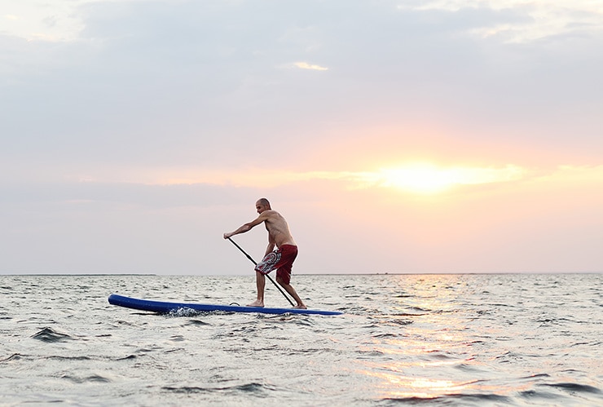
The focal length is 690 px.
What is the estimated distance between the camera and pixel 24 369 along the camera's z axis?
6.44 metres

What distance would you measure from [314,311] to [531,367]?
20.9 feet

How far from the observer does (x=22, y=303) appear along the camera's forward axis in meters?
17.7

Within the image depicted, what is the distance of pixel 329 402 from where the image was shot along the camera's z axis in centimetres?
508

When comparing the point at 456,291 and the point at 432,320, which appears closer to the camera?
the point at 432,320

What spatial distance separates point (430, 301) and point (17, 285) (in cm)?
2621

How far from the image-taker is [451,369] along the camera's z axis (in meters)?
6.76

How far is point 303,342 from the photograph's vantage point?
8734 mm

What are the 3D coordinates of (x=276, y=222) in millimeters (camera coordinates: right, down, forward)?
(-485, 366, 13477)

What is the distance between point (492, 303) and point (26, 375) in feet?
53.8

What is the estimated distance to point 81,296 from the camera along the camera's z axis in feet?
72.9

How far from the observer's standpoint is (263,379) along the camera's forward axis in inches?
236

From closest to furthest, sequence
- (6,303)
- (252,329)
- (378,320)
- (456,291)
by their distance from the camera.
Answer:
(252,329)
(378,320)
(6,303)
(456,291)

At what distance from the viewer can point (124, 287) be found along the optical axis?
1430 inches

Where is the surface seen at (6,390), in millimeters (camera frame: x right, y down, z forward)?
(-2302, 1454, 5383)

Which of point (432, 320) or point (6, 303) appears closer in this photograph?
point (432, 320)

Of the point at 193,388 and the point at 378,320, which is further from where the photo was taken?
the point at 378,320

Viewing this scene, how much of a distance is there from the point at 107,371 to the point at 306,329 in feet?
14.4

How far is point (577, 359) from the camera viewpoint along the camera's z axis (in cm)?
759

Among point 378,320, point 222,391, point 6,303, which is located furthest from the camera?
point 6,303

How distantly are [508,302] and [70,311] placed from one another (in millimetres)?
12654

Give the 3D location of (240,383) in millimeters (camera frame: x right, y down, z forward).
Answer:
(-508, 1507, 5781)

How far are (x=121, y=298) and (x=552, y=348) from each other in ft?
26.3
